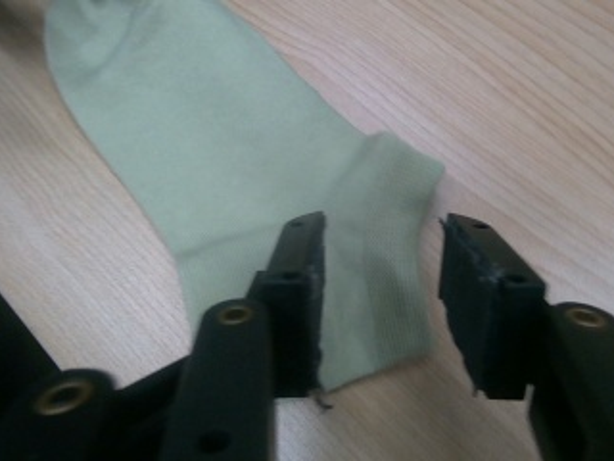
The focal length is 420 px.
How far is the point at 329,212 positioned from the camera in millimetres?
145

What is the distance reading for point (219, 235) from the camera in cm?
14.5

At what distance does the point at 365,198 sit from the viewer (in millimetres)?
143

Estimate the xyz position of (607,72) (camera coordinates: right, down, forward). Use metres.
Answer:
(0.117, -0.062, 0.151)

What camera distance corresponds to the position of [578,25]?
159mm

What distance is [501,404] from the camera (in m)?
0.122

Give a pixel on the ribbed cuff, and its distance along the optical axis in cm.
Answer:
(378, 239), 13.7 cm

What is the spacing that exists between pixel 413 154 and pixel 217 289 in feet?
0.264

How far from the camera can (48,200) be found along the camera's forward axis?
0.158 m

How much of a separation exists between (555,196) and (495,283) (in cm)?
8.9

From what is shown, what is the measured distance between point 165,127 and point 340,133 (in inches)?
2.55

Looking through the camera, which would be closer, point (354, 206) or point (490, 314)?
point (490, 314)

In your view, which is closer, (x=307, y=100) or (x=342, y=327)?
(x=342, y=327)

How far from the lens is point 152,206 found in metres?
0.151

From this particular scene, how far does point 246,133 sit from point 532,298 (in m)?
0.118

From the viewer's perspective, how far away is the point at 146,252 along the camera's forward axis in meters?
0.149

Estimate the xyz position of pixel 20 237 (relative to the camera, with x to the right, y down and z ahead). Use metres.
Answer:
(-0.100, 0.002, 0.155)

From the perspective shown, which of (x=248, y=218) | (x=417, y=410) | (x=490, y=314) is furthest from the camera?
(x=248, y=218)
